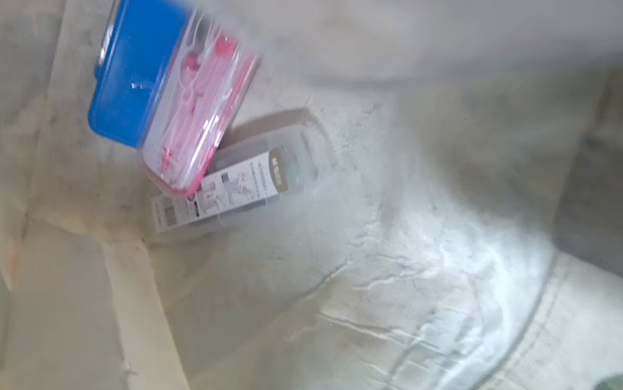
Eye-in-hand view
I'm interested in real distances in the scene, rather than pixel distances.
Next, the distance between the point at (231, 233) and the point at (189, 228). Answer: It comes to 3 centimetres.
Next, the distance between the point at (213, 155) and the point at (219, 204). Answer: It comes to 3 centimetres.
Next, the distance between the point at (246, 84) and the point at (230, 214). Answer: It comes to 7 centimetres.
